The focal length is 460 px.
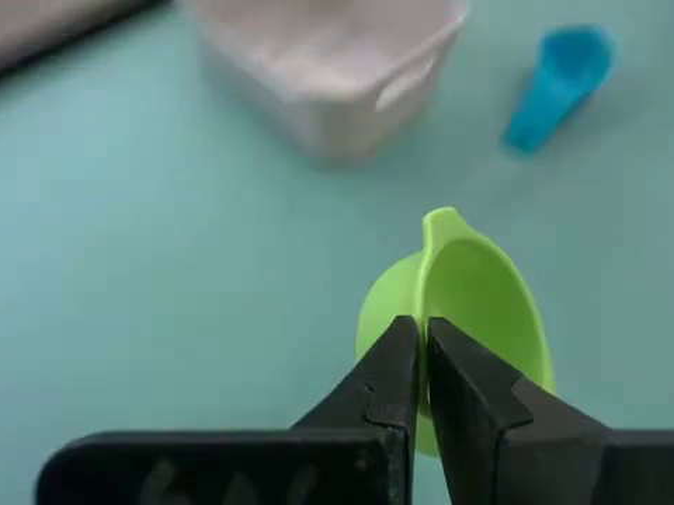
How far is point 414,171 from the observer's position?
34.6 centimetres

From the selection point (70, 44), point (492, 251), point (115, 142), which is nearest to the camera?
point (492, 251)

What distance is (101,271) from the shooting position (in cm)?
30.5

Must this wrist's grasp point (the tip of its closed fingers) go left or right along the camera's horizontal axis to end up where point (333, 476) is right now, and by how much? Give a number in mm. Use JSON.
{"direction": "left", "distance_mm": 21}

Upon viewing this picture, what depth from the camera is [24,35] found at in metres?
0.375

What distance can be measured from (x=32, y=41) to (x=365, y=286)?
1.074 ft

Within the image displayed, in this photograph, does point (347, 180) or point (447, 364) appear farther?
point (347, 180)

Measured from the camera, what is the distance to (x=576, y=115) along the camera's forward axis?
0.372 meters

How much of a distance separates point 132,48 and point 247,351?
11.22 inches

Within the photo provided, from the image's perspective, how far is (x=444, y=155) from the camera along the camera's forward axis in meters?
0.353

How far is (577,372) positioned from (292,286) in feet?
0.630

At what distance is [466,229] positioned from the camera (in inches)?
5.38

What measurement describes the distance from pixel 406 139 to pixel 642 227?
194 mm

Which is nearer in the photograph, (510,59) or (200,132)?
(200,132)

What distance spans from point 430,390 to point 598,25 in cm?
47.9

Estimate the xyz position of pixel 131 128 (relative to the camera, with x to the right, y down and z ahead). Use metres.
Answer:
(-0.154, -0.094, 0.359)

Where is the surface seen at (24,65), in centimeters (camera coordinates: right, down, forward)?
(-24.6, -14.8, 38.4)

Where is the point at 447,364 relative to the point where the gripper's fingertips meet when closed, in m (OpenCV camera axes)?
(-0.001, 0.000, -0.028)

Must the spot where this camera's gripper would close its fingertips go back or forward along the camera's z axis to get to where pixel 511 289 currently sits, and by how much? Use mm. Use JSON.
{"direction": "forward", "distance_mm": 37}

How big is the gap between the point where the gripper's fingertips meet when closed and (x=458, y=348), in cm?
2.4

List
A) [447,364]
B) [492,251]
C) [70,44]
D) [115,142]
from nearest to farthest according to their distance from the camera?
[447,364]
[492,251]
[115,142]
[70,44]

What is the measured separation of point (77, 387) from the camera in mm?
272

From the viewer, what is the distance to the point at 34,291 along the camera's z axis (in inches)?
11.73

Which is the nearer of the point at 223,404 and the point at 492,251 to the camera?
the point at 492,251

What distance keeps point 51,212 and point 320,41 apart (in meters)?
0.250

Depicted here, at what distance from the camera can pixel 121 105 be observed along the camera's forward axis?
0.370m

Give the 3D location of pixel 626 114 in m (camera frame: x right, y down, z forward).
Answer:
(0.253, -0.121, 0.374)
